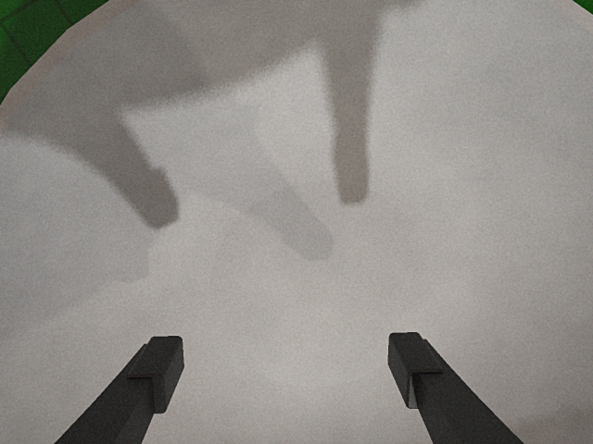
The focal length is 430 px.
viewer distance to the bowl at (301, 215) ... 14.1 centimeters
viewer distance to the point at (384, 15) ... 10.4 centimeters
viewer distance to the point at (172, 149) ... 12.3 centimeters
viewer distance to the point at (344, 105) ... 12.7 centimeters
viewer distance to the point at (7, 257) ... 10.6 centimeters
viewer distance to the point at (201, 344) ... 14.9 centimeters
